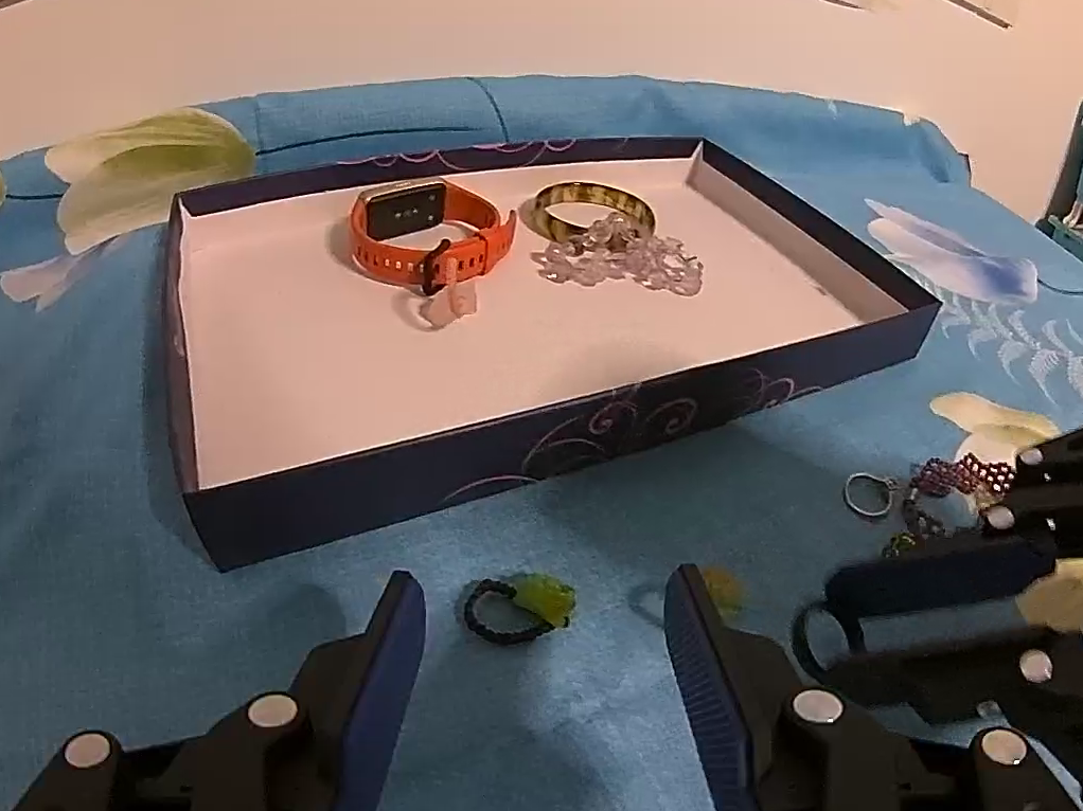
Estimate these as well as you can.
[request] If an object at the centre and the shallow white-lined box tray seen at x=326, y=417 were listed from right to left, would the shallow white-lined box tray seen at x=326, y=417 be listed before or after the centre object?
[reply] After
[request] Swinging the camera left or right would put the shallow white-lined box tray seen at x=326, y=417 closer to the centre of view. Which is it?
[reply] Left
